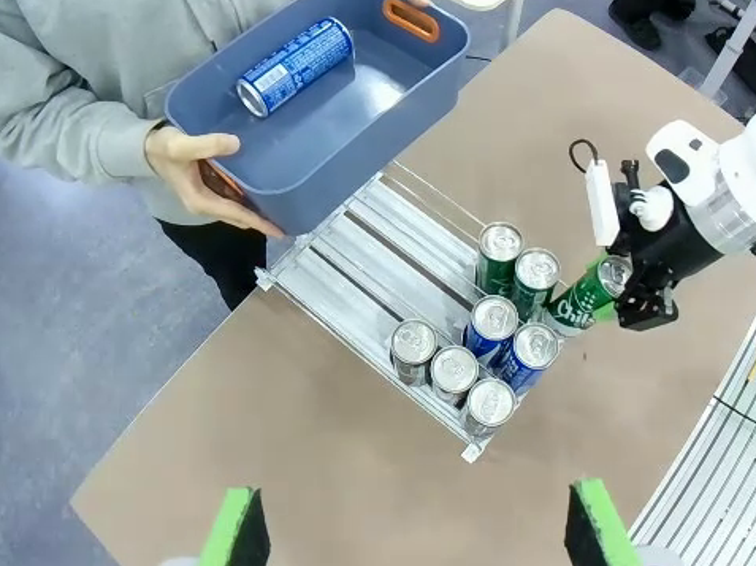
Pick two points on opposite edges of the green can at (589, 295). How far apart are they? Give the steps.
Real size ≈ 4.5 cm
Edge pixels: (577, 282), (605, 312)
Size in the image = √((605 − 577)² + (312 − 282)²) = 41 px
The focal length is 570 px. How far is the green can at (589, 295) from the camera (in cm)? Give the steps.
Depth = focal length × real size ÷ size in the image = 570 × 4.5 ÷ 41 = 62.6 cm
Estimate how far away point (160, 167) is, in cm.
49.7
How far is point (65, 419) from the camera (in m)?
1.570
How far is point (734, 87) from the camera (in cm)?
208.9
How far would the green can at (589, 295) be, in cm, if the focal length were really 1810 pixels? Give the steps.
Depth = focal length × real size ÷ size in the image = 1810 × 4.5 ÷ 41 = 198.7 cm
